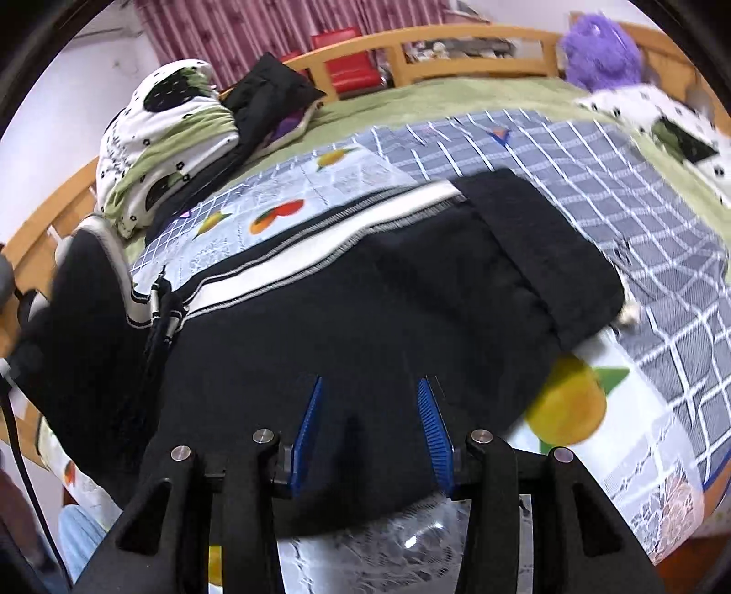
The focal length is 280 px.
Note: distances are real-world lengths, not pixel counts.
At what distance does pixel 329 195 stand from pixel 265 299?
189 mm

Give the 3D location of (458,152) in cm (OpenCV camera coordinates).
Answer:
(12.1, -22.0, 33.4)

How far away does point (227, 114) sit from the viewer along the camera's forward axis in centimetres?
54.7

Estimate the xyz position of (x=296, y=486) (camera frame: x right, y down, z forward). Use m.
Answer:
(-0.020, 0.047, 0.063)

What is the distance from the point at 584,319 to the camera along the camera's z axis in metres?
0.130

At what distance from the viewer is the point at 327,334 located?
0.621 feet

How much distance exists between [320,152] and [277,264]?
1.151 feet

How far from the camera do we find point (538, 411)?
0.417 feet

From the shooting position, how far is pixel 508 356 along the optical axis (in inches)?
5.62

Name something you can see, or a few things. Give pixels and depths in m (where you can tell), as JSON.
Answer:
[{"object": "spotted pillow", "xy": [662, 119]}, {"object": "wooden bed rail", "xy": [457, 41]}, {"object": "dark jacket", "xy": [270, 105], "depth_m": 0.559}, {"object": "purple plush", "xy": [599, 46]}, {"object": "fruit-print cloth", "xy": [630, 462]}]

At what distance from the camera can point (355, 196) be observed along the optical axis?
326 mm

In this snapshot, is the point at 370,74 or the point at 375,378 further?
the point at 370,74

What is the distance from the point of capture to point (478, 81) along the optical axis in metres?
0.681

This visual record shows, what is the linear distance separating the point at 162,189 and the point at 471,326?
0.802 meters

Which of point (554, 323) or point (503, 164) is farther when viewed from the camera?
point (503, 164)

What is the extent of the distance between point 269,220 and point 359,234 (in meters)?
0.195

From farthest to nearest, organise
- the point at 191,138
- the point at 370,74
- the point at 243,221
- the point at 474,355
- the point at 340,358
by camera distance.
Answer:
the point at 370,74 > the point at 191,138 > the point at 243,221 > the point at 340,358 > the point at 474,355

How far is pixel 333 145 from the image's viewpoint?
0.492 m
